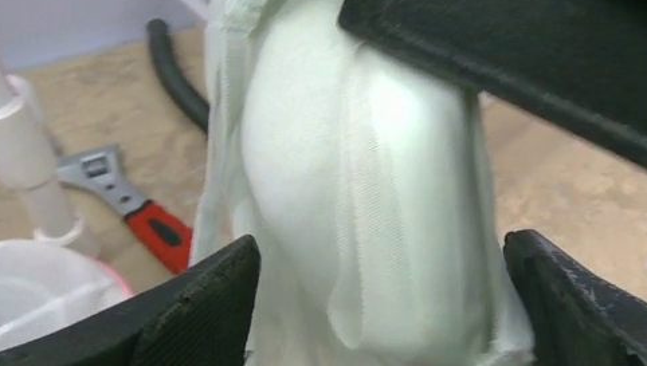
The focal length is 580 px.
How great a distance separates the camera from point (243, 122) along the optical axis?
0.131 m

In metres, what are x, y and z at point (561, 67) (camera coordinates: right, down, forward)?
(0.036, -0.017, 0.081)

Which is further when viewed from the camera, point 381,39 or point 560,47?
point 381,39

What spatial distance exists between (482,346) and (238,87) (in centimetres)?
7.6

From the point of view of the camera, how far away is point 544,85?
3.27 inches

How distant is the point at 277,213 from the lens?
0.121m

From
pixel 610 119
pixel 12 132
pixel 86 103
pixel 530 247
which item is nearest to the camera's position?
pixel 610 119

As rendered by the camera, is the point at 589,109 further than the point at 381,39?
No

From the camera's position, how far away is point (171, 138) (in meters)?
0.581

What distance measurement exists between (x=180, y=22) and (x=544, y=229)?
1.531 feet

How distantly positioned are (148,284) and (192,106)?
0.581 ft

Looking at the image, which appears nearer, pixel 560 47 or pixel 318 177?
pixel 560 47

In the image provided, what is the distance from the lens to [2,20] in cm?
62.7

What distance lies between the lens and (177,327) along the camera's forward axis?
0.099 metres

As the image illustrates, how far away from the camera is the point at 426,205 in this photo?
0.099 metres

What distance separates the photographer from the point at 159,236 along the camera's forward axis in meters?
0.493

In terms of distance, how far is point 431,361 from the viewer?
10.4 centimetres

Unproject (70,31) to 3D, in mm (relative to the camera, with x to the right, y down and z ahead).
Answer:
(-269, -165, 663)

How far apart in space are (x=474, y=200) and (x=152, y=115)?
54.0 centimetres

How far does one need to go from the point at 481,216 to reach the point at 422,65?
1.16 inches

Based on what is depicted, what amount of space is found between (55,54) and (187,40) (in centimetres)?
13.6

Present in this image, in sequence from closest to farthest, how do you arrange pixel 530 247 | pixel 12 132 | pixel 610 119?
pixel 610 119, pixel 530 247, pixel 12 132

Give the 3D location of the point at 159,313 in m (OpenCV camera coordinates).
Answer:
(-0.026, 0.021, 0.100)
